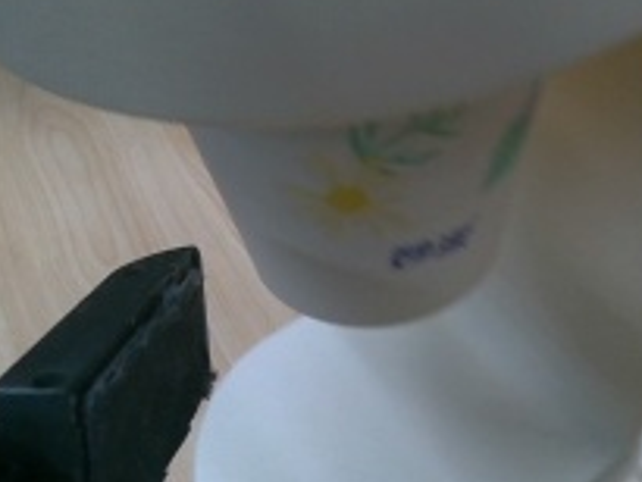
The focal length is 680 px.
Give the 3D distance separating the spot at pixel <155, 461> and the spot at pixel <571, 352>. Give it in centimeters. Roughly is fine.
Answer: roughly 14 cm
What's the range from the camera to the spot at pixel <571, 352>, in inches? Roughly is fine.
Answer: The camera is 7 in from the spot at pixel <571, 352>.
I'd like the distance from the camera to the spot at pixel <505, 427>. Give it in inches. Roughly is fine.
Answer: Looks like 8 in.
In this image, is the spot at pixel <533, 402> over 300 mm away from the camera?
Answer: No
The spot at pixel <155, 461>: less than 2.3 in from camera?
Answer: No
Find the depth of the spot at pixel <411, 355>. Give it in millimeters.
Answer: It's about 224 mm away.
